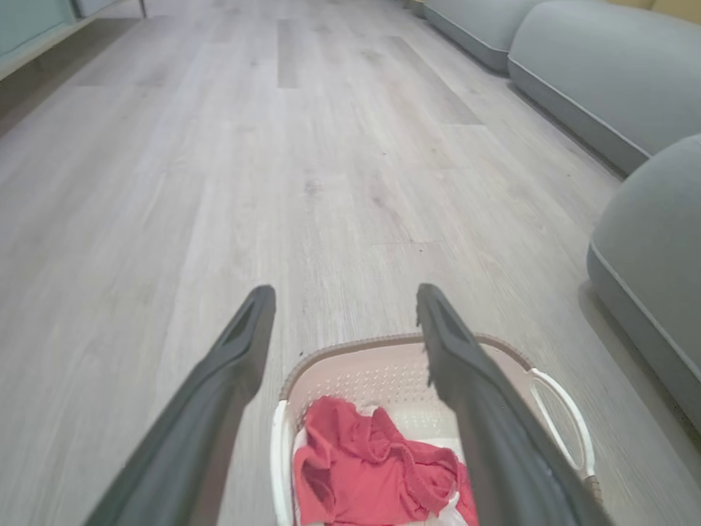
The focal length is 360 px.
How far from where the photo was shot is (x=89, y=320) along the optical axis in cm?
61.3

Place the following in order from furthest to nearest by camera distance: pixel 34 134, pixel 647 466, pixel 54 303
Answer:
pixel 34 134, pixel 54 303, pixel 647 466

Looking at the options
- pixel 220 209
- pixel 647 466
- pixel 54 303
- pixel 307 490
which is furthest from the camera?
pixel 220 209

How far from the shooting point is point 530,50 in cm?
141.2

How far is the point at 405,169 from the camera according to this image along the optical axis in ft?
3.376

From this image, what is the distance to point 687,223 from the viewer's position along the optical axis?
1.530ft

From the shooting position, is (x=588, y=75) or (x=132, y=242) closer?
(x=132, y=242)

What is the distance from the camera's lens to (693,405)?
483 millimetres

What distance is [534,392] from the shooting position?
408mm

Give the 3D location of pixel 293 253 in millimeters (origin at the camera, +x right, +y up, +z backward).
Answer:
(-121, 20, -755)

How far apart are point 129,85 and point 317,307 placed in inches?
51.28

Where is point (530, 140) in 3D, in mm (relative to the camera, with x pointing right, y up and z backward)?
(634, 433, -1225)

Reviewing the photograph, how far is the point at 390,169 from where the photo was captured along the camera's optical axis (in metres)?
1.024

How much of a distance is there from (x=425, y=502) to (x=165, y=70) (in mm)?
1779

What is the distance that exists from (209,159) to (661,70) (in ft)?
4.122

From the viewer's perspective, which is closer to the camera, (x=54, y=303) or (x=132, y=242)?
(x=54, y=303)

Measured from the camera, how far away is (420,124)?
1261mm

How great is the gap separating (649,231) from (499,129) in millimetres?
877

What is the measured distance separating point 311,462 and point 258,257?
46.1 centimetres

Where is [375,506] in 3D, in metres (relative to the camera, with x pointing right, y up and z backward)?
(0.029, -0.288, -0.423)

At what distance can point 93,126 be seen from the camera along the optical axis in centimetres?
109.7

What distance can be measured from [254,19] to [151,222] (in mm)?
2128

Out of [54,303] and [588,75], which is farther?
[588,75]
